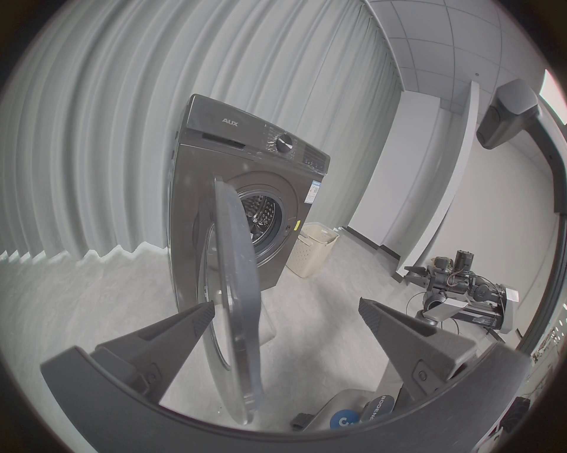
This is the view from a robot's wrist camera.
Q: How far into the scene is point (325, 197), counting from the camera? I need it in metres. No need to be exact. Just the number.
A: 1.78
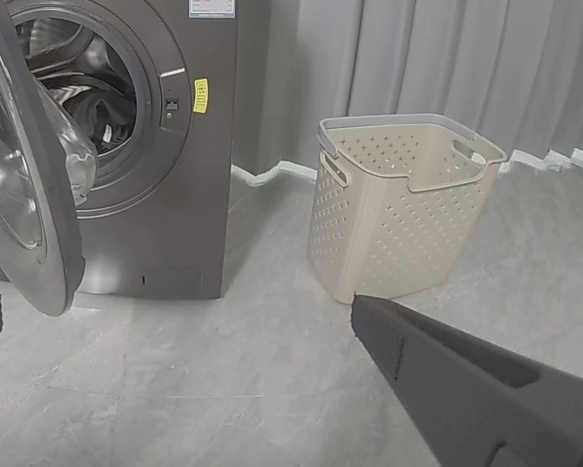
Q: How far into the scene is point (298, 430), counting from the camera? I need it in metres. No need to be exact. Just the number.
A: 0.66
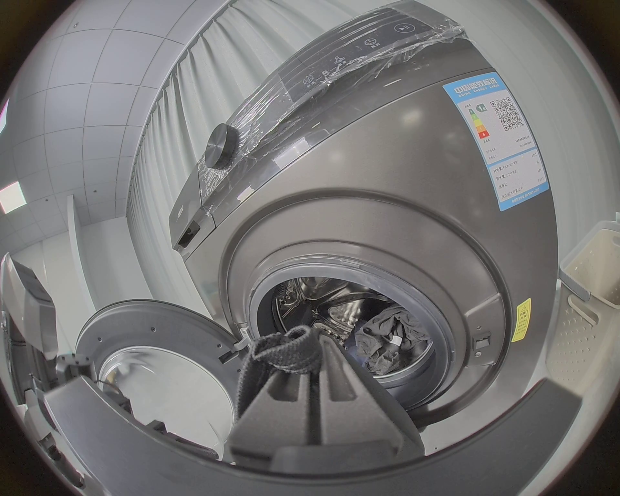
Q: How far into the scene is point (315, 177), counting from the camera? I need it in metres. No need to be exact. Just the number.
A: 0.15
